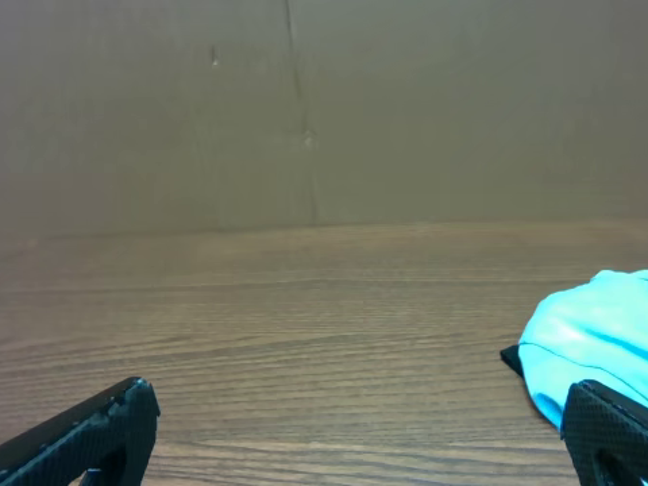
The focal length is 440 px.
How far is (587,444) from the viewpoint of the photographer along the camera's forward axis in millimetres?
82

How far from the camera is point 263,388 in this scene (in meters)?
0.365

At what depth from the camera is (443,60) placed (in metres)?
0.516

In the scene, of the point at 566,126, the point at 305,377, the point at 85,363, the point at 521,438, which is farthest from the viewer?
the point at 566,126

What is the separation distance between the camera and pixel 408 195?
600 mm

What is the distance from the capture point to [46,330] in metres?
0.484

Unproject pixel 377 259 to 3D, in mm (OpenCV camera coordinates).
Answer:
(67, 21, 542)

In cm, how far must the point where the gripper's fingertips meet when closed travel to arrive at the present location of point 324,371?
28.8

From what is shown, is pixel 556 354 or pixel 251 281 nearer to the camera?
pixel 556 354

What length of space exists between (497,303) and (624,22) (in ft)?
1.170

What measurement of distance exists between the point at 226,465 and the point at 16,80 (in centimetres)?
58.2

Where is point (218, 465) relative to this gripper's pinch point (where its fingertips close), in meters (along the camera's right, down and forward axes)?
(-0.079, 0.117, 0.209)

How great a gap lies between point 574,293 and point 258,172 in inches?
16.57

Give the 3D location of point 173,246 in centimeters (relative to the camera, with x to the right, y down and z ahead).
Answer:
(-21.4, 0.5, 64.7)

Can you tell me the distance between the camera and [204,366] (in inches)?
15.69

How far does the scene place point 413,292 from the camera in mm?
466

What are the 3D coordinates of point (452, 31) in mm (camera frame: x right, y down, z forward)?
(152, -248, 500)

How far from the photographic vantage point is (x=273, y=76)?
1.817 feet

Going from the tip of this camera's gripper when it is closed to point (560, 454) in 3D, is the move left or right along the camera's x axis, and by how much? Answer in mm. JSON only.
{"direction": "right", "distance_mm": 146}

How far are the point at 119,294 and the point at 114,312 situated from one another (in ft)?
0.126

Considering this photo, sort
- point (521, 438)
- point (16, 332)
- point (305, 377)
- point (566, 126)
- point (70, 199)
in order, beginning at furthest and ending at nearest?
point (70, 199), point (566, 126), point (16, 332), point (305, 377), point (521, 438)

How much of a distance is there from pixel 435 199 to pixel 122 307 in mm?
412

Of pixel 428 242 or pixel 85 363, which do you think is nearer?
pixel 85 363

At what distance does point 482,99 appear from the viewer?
529 mm

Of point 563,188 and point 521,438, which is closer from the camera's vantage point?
point 521,438

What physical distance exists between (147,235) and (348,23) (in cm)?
42.6

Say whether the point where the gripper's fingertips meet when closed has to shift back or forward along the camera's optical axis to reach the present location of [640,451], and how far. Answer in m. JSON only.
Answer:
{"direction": "back", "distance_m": 0.028}
